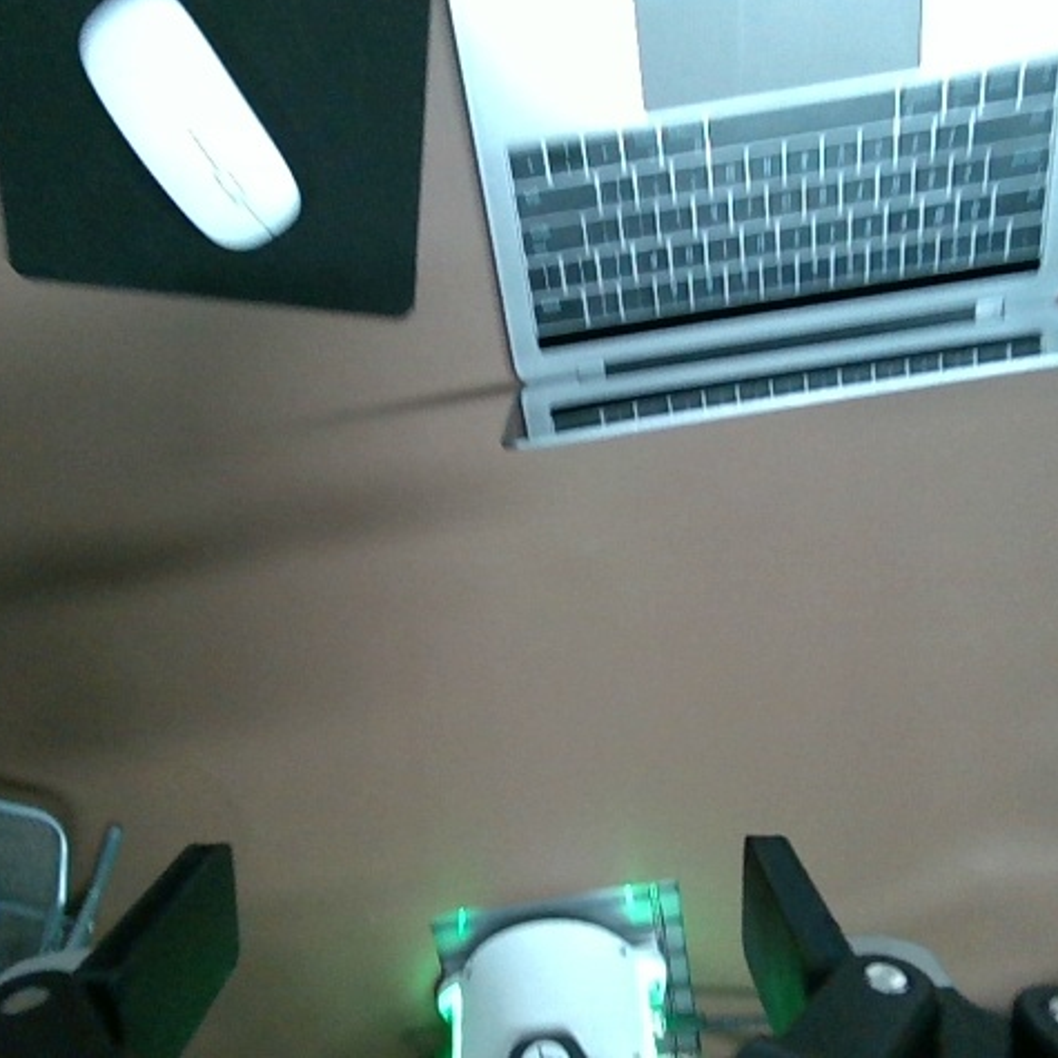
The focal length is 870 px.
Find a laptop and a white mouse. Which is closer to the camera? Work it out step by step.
Laptop: at (756, 190), depth ~ 43.5 cm
White mouse: at (157, 76), depth ~ 38.6 cm
Compare the depths: 38.6 < 43.5
Closer to the camera: white mouse
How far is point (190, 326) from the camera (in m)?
0.458
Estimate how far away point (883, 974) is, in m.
0.104
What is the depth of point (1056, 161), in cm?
43.5
